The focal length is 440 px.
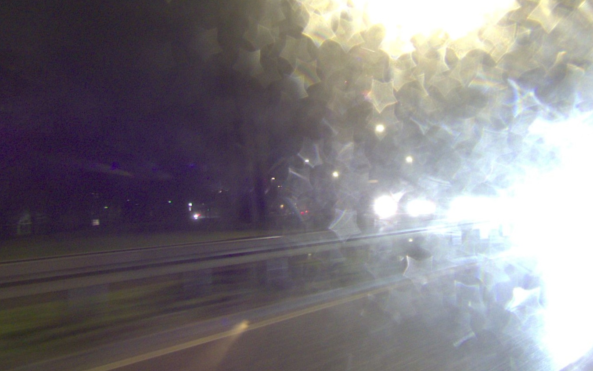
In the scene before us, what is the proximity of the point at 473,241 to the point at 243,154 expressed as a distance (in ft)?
41.6

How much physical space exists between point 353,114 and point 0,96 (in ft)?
242

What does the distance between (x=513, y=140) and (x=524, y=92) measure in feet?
91.4

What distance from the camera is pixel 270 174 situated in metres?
23.2

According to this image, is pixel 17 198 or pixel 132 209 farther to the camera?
pixel 132 209

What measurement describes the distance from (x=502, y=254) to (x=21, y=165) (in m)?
53.1

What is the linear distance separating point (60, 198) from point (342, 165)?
2038 inches

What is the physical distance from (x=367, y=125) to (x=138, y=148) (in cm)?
6276

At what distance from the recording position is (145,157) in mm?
64595

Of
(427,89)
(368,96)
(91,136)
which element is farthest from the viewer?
(91,136)

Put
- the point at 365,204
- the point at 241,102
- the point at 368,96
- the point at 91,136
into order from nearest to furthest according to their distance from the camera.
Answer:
the point at 368,96 → the point at 241,102 → the point at 365,204 → the point at 91,136

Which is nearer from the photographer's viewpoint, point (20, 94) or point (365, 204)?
point (365, 204)

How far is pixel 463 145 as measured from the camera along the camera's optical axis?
2665 centimetres

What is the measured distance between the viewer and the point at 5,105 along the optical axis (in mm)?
58095

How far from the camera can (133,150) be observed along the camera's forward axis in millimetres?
63078

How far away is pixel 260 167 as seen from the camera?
22641 mm

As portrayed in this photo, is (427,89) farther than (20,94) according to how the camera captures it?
No

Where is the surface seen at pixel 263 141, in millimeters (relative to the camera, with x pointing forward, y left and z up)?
(22741, 1748, 2202)

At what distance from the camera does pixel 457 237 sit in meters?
11.3

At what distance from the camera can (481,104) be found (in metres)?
79.8

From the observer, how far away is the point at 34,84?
213 feet

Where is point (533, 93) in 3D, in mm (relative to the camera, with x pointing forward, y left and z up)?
(76117, -41340, 15381)

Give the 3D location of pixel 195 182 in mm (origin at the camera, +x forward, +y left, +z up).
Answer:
(76506, 17755, 454)
